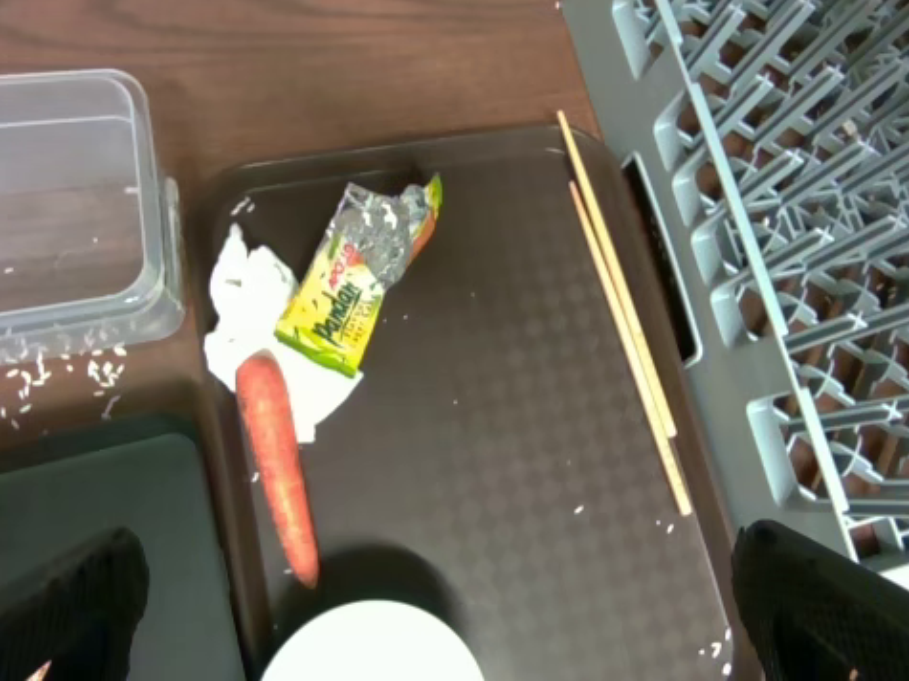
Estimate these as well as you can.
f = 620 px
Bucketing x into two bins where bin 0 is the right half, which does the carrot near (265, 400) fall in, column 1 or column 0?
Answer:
Column 1
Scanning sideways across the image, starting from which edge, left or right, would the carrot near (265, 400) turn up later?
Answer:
Right
